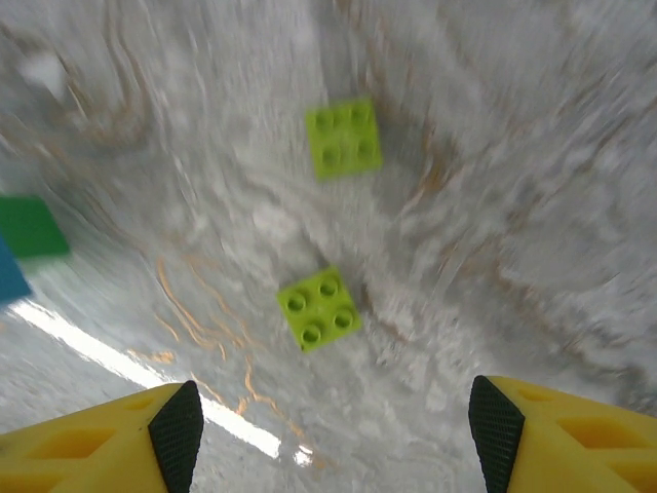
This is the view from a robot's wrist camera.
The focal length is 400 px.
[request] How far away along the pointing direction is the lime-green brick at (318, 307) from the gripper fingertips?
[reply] 8.8 cm.
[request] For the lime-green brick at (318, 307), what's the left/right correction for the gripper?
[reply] Left by 0.6 cm.
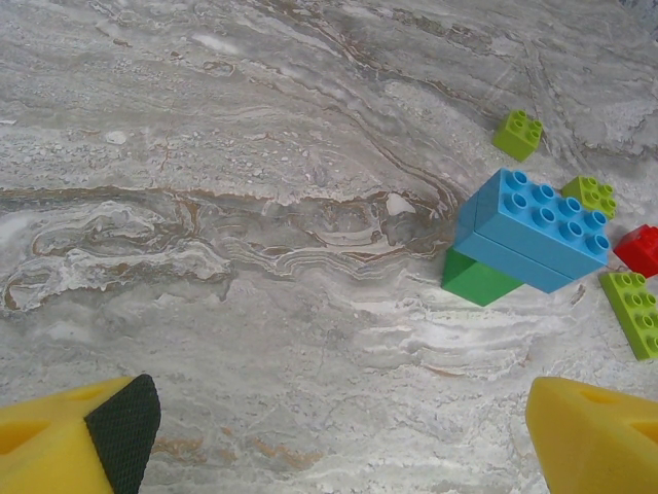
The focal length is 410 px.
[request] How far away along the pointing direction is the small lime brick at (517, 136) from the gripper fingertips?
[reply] 27.1 cm.
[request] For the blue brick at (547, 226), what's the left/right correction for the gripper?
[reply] Right by 10.1 cm.
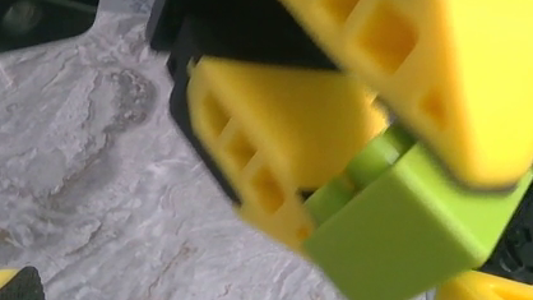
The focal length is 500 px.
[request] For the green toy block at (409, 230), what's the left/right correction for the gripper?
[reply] Right by 2.8 cm.
